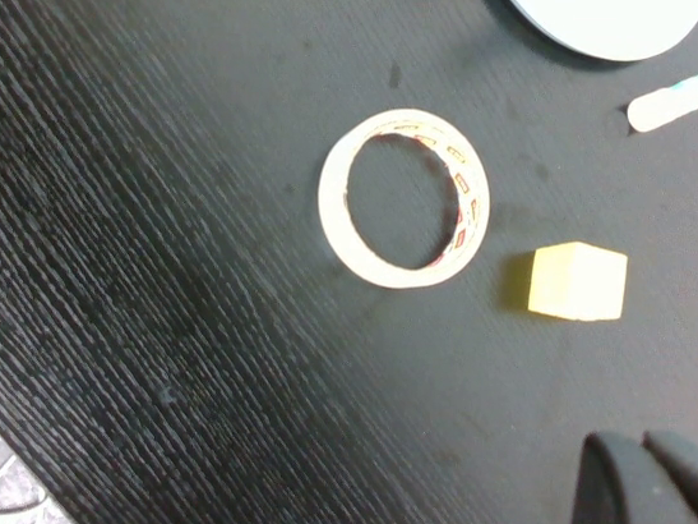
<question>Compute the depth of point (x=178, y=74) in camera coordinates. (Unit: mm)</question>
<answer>407 mm.</answer>
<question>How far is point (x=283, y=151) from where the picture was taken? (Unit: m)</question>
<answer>0.428 m.</answer>
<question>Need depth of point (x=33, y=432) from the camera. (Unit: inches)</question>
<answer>14.2 in.</answer>
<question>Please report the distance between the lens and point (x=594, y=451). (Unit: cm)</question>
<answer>10.8 cm.</answer>
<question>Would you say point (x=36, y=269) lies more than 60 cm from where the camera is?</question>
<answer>No.</answer>
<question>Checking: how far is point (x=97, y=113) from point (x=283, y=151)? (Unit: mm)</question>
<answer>100 mm.</answer>
